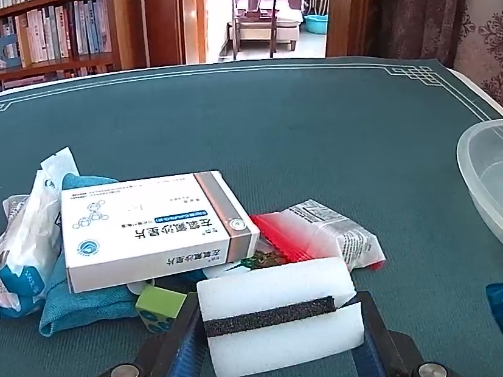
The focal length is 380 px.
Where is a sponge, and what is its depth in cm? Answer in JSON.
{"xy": [284, 315], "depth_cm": 9.8}
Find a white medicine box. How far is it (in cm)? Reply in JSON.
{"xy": [138, 230], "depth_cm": 17.9}
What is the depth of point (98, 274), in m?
0.16
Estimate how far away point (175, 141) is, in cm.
34.4
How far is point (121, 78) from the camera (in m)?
0.47
